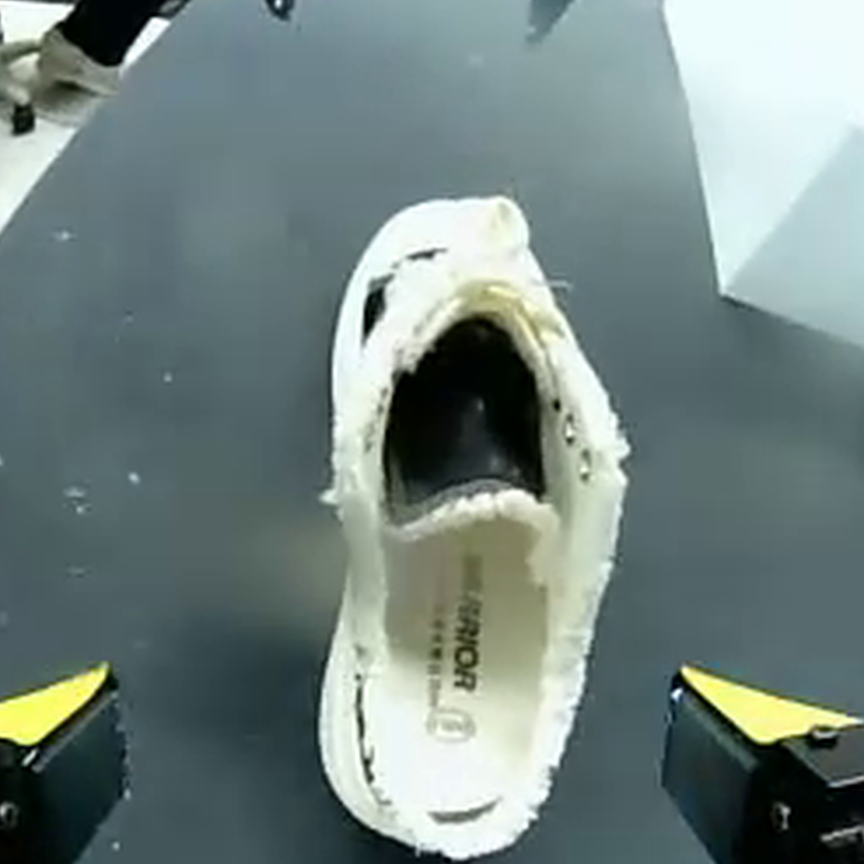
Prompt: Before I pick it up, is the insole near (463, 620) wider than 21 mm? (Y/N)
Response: Y

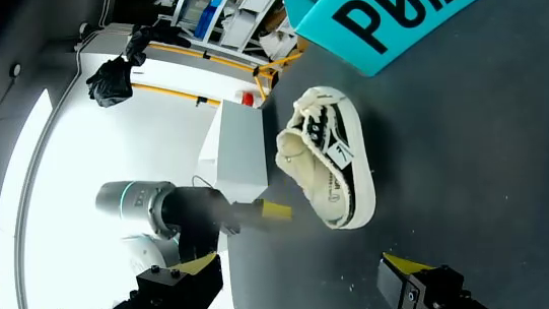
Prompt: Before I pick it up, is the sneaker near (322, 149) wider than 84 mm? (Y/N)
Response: Y

